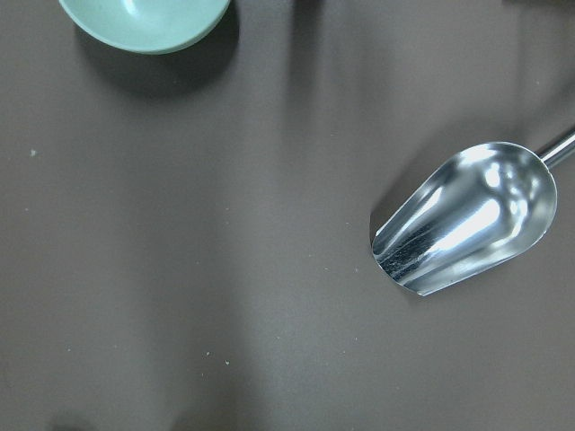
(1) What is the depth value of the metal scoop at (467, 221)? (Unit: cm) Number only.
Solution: 35
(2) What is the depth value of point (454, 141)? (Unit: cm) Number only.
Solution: 36
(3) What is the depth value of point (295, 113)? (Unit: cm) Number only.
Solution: 36
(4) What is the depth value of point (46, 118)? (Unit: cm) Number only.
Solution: 35
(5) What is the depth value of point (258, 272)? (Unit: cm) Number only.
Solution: 37
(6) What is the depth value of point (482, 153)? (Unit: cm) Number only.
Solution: 33
